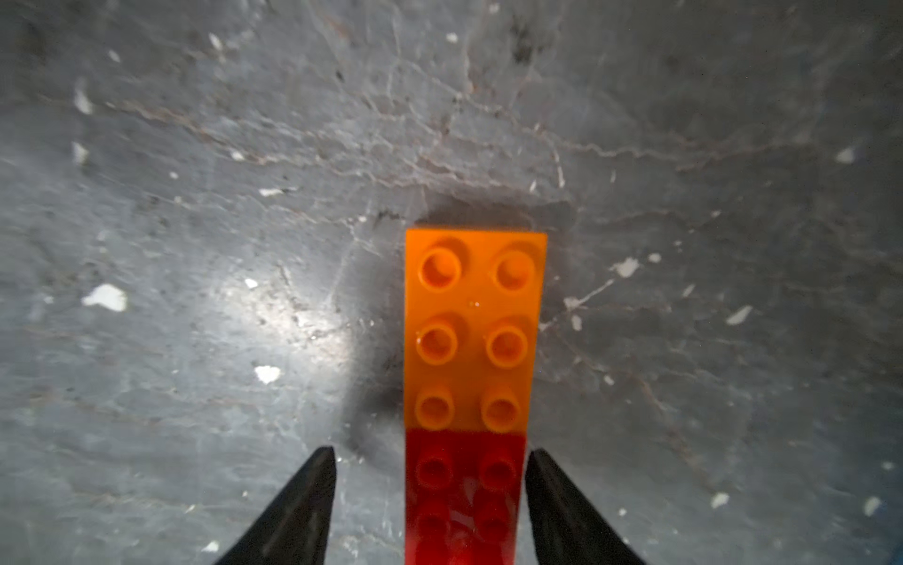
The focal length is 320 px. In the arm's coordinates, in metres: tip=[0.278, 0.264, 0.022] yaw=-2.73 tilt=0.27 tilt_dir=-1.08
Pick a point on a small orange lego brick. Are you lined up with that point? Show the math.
Small orange lego brick: pixel (471, 273)
Spot straight below the gripper: (438, 464)
Error right in the picture ≈ 0.007 m
Error up in the picture ≈ 0.056 m
Picture right, in the arm's axes = (cos(yaw), sin(yaw)) = (cos(-2.73), sin(-2.73)) = (-0.916, -0.400)
Picture up, in the arm's axes = (-sin(yaw), cos(yaw)) = (0.400, -0.916)
Move = error right × picture right + error up × picture up = 0.007 × (-0.916, -0.400) + 0.056 × (0.400, -0.916) = (0.016, -0.054) m
New position = tip + move = (0.278, 0.264) + (0.016, -0.054) = (0.294, 0.210) m
Distance to move = √(0.016² + (-0.054)²) = 0.056 m
Lined up (within 0.02 m)? 0.056 ≥ 0.02, so no
